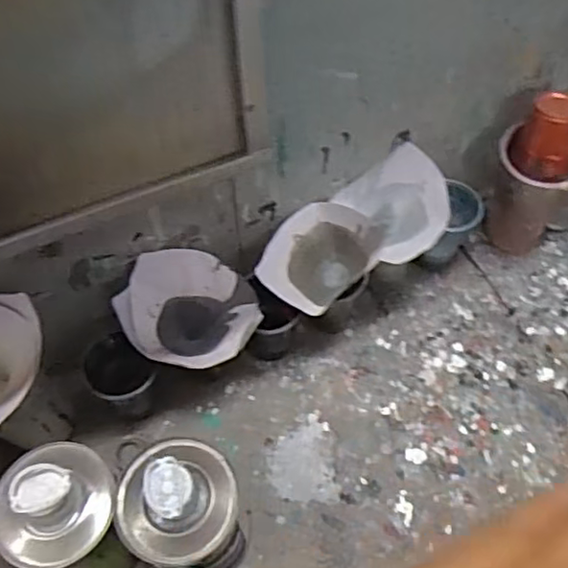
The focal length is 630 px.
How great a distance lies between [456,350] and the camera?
28.30 inches

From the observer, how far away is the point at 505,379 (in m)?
0.696

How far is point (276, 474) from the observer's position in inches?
25.49

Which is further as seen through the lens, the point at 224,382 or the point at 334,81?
the point at 224,382

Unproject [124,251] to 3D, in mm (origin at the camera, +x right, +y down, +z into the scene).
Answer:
(-152, -31, 595)

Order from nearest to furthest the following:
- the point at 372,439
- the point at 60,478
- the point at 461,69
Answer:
the point at 60,478 → the point at 461,69 → the point at 372,439

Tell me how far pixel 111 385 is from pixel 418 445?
0.328 meters

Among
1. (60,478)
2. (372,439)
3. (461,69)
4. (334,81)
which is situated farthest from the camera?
(372,439)

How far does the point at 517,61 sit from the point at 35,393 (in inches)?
22.33

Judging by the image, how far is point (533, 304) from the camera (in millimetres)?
733

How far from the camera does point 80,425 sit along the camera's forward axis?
2.141 feet

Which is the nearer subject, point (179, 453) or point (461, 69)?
point (179, 453)

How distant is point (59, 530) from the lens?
486 millimetres

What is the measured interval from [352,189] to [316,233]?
0.062 meters

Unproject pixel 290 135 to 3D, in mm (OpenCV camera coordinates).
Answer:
(6, -133, 565)

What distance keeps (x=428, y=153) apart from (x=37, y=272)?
0.415 meters

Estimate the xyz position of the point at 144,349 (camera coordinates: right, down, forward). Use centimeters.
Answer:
(-12.9, 6.1, 57.8)

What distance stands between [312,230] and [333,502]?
281 millimetres

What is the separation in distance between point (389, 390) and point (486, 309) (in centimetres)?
15.9

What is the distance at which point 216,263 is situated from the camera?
63.0 centimetres

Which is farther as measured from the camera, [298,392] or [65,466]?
[298,392]

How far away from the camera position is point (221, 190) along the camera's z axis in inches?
23.09

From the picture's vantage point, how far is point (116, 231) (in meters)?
0.572
